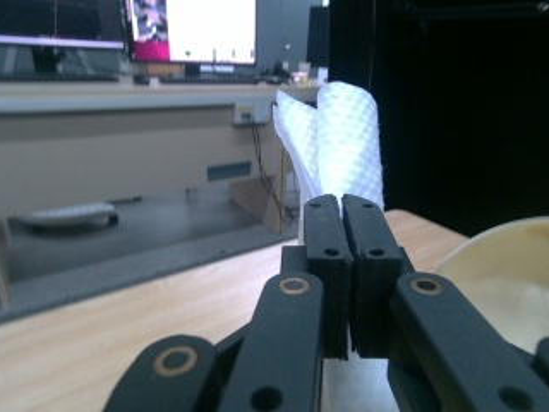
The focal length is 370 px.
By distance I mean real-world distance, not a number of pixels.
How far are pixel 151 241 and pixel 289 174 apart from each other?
73.3cm

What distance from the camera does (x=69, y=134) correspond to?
4.260 feet

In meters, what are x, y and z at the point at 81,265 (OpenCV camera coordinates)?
(-0.801, 0.247, 1.604)

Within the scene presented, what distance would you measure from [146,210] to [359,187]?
211.3 cm

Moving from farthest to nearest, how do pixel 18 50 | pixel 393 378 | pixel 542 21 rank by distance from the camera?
pixel 18 50, pixel 542 21, pixel 393 378

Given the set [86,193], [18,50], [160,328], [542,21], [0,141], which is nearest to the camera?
[160,328]

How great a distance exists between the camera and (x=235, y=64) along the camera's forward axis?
1.845 m

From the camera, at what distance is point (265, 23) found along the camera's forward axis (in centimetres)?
390.0

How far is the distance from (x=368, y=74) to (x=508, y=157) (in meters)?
0.574

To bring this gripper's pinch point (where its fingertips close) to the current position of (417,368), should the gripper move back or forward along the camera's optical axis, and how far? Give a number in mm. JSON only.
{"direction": "back", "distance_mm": 45}

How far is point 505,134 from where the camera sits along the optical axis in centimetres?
115.5

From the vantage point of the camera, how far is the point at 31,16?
4.723ft

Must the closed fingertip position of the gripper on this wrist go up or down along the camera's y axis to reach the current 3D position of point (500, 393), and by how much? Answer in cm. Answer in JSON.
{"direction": "down", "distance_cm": 1.8}

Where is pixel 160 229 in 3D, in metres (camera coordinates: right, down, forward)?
(-0.572, 0.117, 1.923)

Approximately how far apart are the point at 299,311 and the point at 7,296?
1641 millimetres

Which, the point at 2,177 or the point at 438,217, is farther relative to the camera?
the point at 438,217

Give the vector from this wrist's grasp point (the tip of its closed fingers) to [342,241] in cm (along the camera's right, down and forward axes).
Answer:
(-0.2, 0.1, -2.7)

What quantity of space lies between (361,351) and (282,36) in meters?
4.382

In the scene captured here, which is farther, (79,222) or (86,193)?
(79,222)

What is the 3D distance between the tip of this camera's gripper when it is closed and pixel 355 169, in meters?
0.040

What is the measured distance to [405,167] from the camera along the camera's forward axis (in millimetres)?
1518

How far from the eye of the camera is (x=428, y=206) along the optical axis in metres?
1.464

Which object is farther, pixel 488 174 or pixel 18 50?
pixel 18 50

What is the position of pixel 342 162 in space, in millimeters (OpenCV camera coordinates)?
(27, -17, 145)

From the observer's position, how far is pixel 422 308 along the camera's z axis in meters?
0.064

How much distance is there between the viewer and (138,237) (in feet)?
6.002

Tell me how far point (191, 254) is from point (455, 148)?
1183 millimetres
